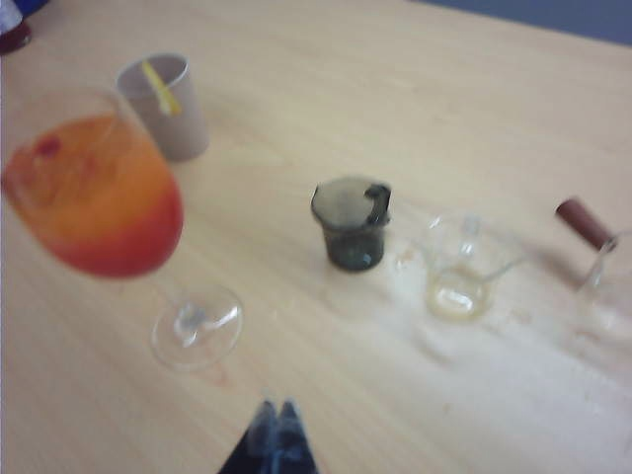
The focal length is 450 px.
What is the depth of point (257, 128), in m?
0.52
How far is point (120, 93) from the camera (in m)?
0.44
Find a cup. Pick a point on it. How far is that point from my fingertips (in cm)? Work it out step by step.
Where the fingertips would meet: at (279, 410), depth: about 9.6 cm
Cup: at (181, 135), depth: about 47.4 cm
Ahead = object depth - fingertip depth = 47.4 - 9.6 = 37.8 cm
Right of the fingertips: about -13.9 cm
Down from the fingertips: about -14.2 cm
Distance = sqrt(ahead^2 + right^2 + down^2) = sqrt(37.8^2 + (-13.9)^2 + (-14.2)^2) = 42.7 cm
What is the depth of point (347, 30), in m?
0.64
